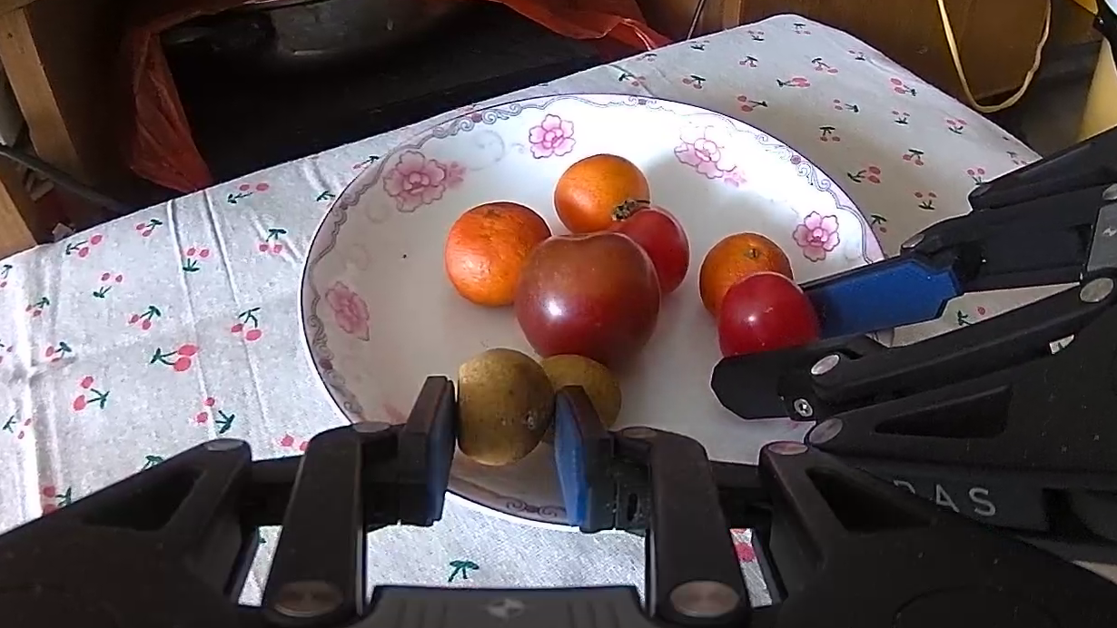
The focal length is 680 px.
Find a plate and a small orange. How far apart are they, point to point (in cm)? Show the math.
Plate: at (386, 321), depth ≈ 21.0 cm
Small orange: at (491, 239), depth ≈ 20.5 cm
Gap across the image ≈ 4.2 cm
Depth gap = 21.0 − 20.5 = 0.5 cm
Straight-line distance = √(gap across the image² + depth gap²) = √(4.2² + 0.5²) = 4.2 cm
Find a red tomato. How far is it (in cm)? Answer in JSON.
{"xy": [764, 313], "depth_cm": 17.4}
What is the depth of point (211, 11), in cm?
33.1
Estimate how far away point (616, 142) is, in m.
0.264
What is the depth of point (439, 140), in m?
0.255
